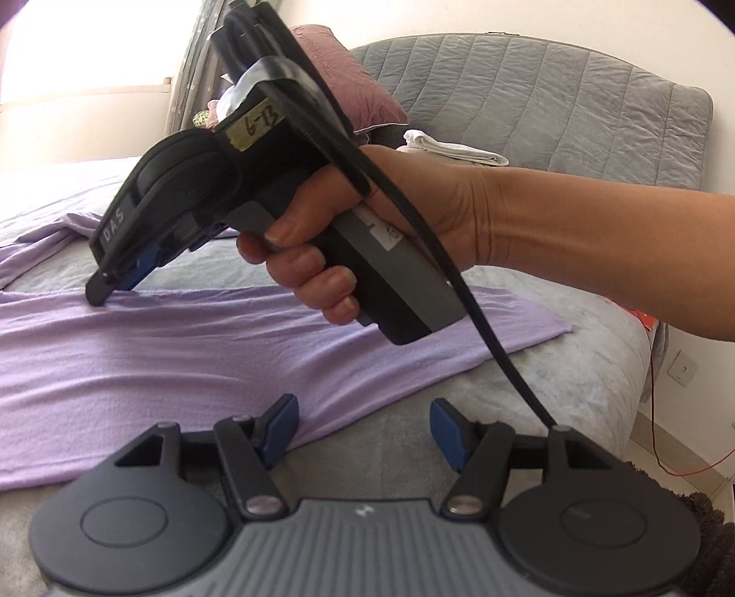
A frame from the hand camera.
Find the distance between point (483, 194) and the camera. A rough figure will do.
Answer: 150 mm.
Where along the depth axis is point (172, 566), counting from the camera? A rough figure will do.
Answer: 39 mm.
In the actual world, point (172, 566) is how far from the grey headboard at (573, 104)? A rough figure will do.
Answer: 1079 mm.
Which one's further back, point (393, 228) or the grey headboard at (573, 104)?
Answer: The grey headboard at (573, 104).
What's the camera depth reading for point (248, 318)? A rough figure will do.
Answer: 207 mm.
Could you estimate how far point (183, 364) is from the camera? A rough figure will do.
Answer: 157 mm.
